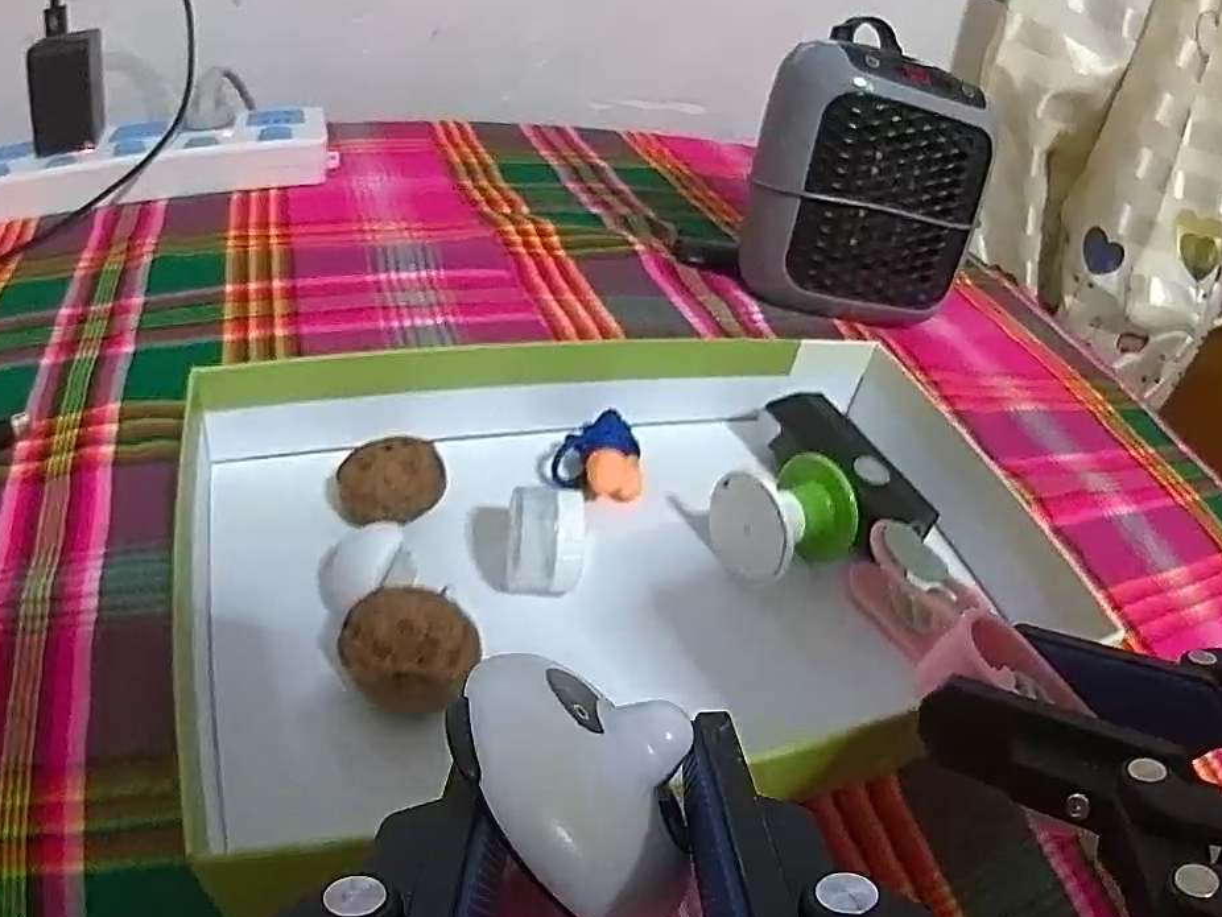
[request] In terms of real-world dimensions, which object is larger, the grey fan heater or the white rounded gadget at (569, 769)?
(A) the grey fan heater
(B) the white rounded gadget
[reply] (A) the grey fan heater
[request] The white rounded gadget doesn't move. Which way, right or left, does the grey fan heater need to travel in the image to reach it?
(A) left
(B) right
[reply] (A) left
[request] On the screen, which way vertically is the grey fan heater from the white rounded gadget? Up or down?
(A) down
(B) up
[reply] (B) up
